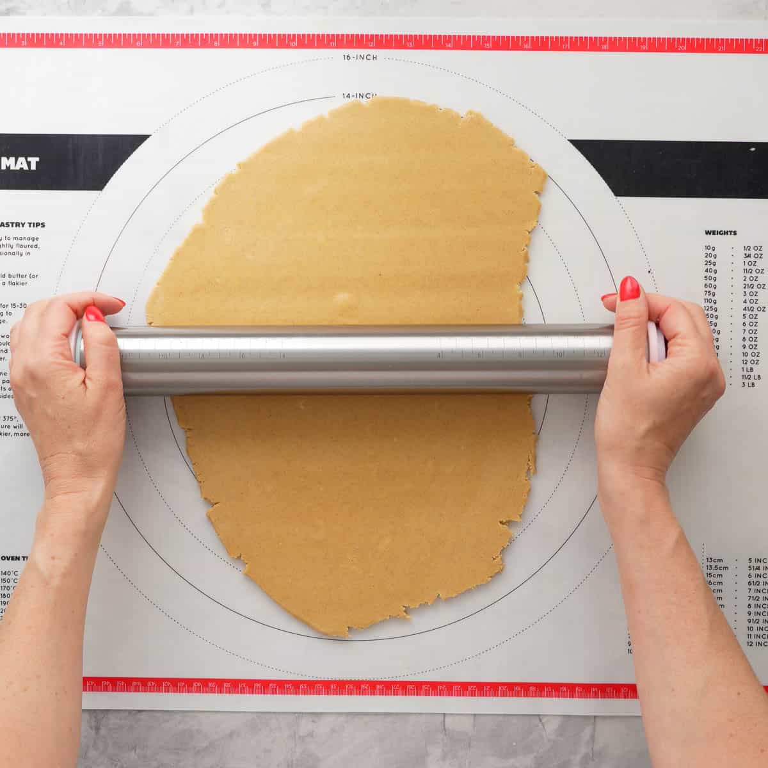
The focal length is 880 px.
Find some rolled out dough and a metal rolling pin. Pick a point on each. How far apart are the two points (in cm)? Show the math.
Rolled out dough: at (361, 264), depth: about 58.6 cm
Metal rolling pin: at (366, 360), depth: about 54.5 cm
Gap across the image: about 6.5 cm
Depth gap = 58.6 - 54.5 = 4.1 cm
Distance = sqrt(gap across the image^2 + depth gap^2) = sqrt(6.5^2 + 4.1^2) = 7.7 cm
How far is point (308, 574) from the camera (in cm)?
58.4
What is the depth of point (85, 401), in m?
0.54
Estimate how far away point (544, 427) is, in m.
0.60
